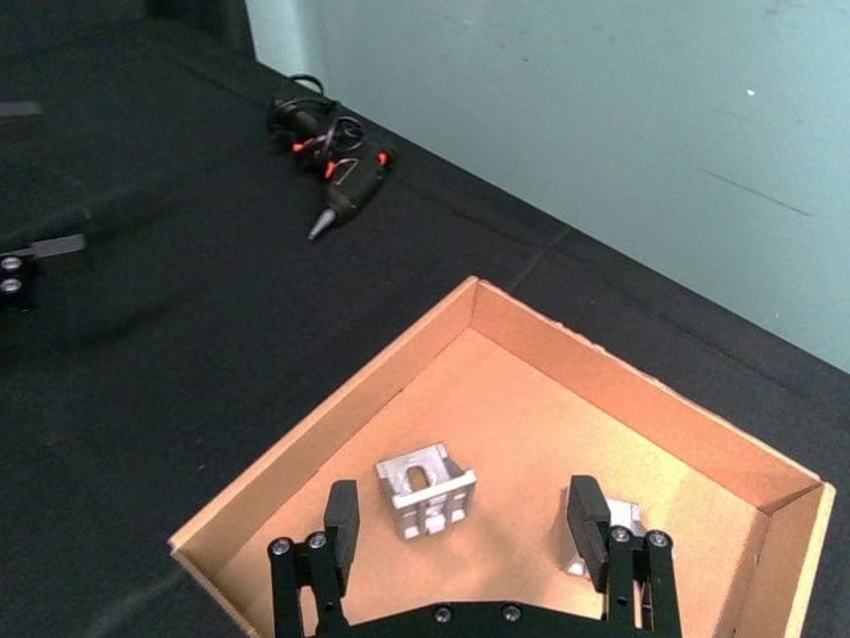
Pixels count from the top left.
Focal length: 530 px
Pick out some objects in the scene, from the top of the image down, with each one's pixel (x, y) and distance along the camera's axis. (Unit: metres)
- cardboard box: [518, 398]; 0.298 m
- silver metal bracket: [446, 500]; 0.220 m
- silver metal bracket: [626, 515]; 0.249 m

